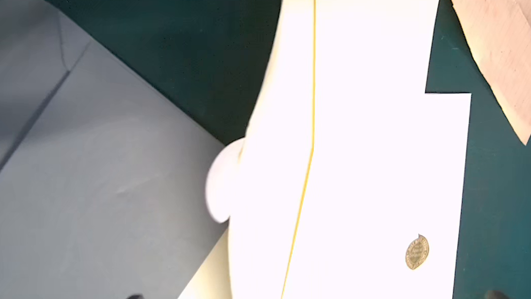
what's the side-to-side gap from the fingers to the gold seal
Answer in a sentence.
I'd say 78 mm right.
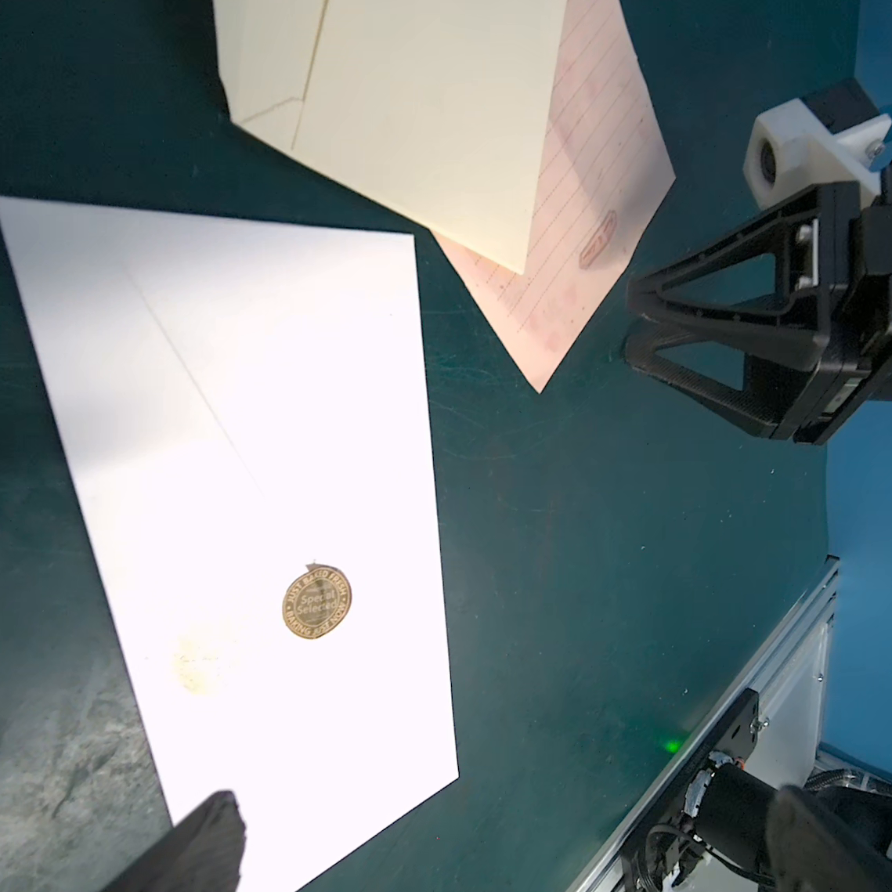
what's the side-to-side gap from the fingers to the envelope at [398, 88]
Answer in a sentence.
I'd say 34 mm left.
